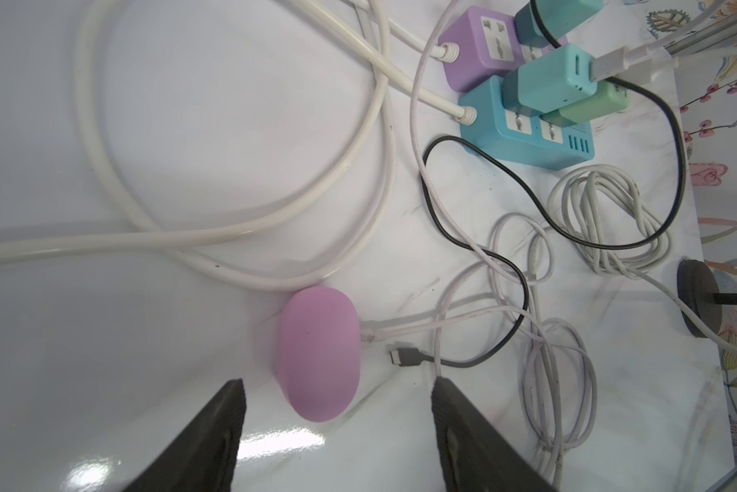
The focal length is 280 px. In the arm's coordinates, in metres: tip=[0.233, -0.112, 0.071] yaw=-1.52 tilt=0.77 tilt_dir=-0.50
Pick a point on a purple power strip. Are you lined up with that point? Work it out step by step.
Purple power strip: pixel (492, 53)
Where the gripper would land if it went straight down: (304, 368)
Offset right in the image ≈ 0.149 m
Offset up in the image ≈ 0.205 m
Image right, in the arm's axes = (cos(yaw), sin(yaw)) = (cos(-1.52), sin(-1.52)) = (0.051, -0.999)
Image up, in the arm's axes = (-sin(yaw), cos(yaw)) = (0.999, 0.051)
Move = offset right × image right + offset up × image up = 0.149 × (0.051, -0.999) + 0.205 × (0.999, 0.051) = (0.212, -0.138) m
Target = tip + move = (0.233, -0.112) + (0.212, -0.138) = (0.445, -0.250) m
Length of the move = √(0.212² + (-0.138)²) = 0.253 m
Lined up (within 0.02 m)? 0.253 ≥ 0.02, so no
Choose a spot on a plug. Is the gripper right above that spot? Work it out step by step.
Plug: pixel (547, 84)
Where the gripper would land if it went straight down: (304, 368)
Offset right in the image ≈ 0.156 m
Offset up in the image ≈ 0.162 m
Image right, in the arm's axes = (cos(yaw), sin(yaw)) = (cos(-1.52), sin(-1.52)) = (0.051, -0.999)
Image up, in the arm's axes = (-sin(yaw), cos(yaw)) = (0.999, 0.051)
Move = offset right × image right + offset up × image up = 0.156 × (0.051, -0.999) + 0.162 × (0.999, 0.051) = (0.170, -0.148) m
Target = tip + move = (0.233, -0.112) + (0.170, -0.148) = (0.403, -0.260) m
Length of the move = √(0.170² + (-0.148)²) = 0.225 m
Lined up (within 0.02 m)? 0.225 ≥ 0.02, so no
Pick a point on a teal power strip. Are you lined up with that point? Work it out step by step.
Teal power strip: pixel (514, 137)
Where the gripper would land if it went straight down: (304, 368)
Offset right in the image ≈ 0.170 m
Offset up in the image ≈ 0.145 m
Image right, in the arm's axes = (cos(yaw), sin(yaw)) = (cos(-1.52), sin(-1.52)) = (0.051, -0.999)
Image up, in the arm's axes = (-sin(yaw), cos(yaw)) = (0.999, 0.051)
Move = offset right × image right + offset up × image up = 0.170 × (0.051, -0.999) + 0.145 × (0.999, 0.051) = (0.154, -0.162) m
Target = tip + move = (0.233, -0.112) + (0.154, -0.162) = (0.387, -0.274) m
Length of the move = √(0.154² + (-0.162)²) = 0.224 m
Lined up (within 0.02 m)? 0.224 ≥ 0.02, so no
